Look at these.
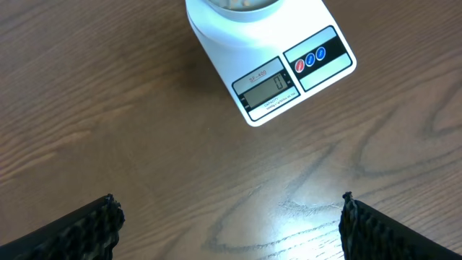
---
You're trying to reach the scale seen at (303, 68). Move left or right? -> Right
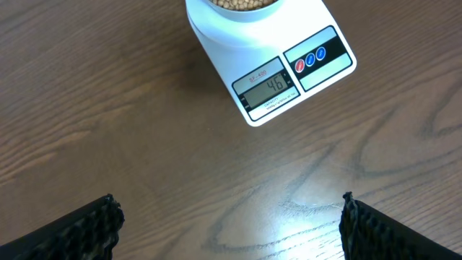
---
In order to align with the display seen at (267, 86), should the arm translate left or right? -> Right
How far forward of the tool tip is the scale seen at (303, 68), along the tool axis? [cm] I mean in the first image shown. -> Approximately 21.6 cm
